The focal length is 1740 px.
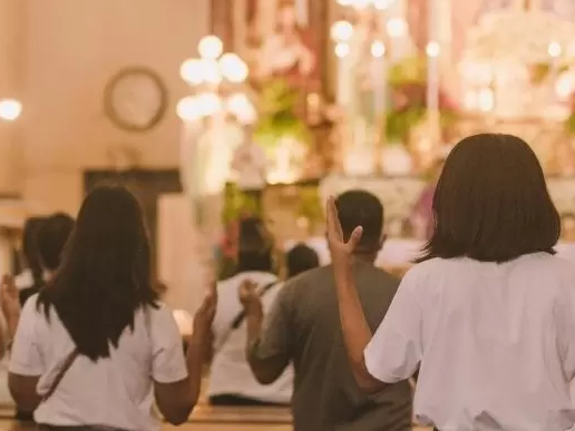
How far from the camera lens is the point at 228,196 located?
1664 cm

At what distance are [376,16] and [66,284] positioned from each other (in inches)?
538

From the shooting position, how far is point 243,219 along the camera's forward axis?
7.93 m

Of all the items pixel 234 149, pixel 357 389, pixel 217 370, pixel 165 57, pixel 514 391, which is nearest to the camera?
pixel 514 391

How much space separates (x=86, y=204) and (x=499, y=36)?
1356 centimetres

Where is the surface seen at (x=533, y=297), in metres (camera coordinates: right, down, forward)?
(0.51, 0.17, 3.55)

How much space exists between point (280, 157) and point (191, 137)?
3.34ft

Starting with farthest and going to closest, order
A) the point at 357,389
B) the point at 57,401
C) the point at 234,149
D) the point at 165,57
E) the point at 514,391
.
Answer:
the point at 165,57
the point at 234,149
the point at 357,389
the point at 57,401
the point at 514,391

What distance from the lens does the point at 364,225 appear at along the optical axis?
19.0 ft

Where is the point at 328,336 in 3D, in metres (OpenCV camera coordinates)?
(0.14, 0.42, 6.00)

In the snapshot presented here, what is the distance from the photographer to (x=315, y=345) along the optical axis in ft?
19.8

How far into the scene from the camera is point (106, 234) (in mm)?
5009

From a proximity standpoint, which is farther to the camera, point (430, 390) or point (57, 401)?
point (57, 401)

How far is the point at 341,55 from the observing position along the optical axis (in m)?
17.5

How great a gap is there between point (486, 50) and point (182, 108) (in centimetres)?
350

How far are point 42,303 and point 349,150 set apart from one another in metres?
12.8

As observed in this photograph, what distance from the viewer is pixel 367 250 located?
19.4 feet

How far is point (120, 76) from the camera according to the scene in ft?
69.8

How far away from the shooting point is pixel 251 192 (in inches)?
658

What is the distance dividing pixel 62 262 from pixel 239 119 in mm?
12073

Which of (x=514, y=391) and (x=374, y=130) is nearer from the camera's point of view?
(x=514, y=391)

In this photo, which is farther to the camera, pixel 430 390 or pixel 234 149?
pixel 234 149

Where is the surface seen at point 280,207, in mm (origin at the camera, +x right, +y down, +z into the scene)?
(-71, -77, 17165)
